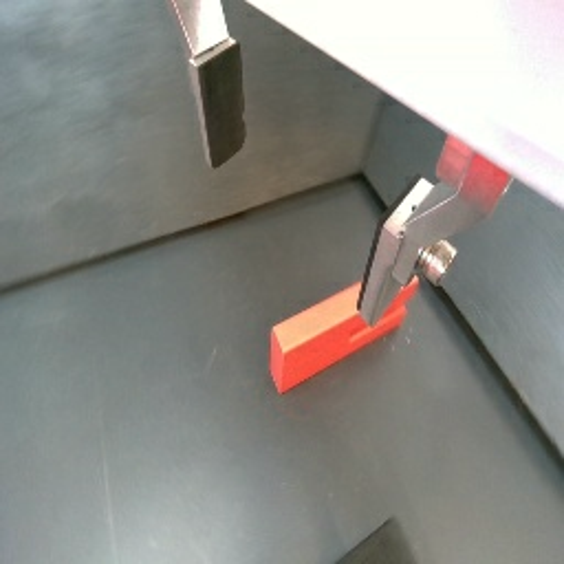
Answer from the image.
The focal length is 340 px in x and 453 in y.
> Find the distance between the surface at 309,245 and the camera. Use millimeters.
290 mm
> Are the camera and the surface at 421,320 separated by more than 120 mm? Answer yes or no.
yes
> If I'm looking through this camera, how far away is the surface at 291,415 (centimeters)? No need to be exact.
22 cm
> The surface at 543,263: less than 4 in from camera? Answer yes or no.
no
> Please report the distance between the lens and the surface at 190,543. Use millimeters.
181 mm
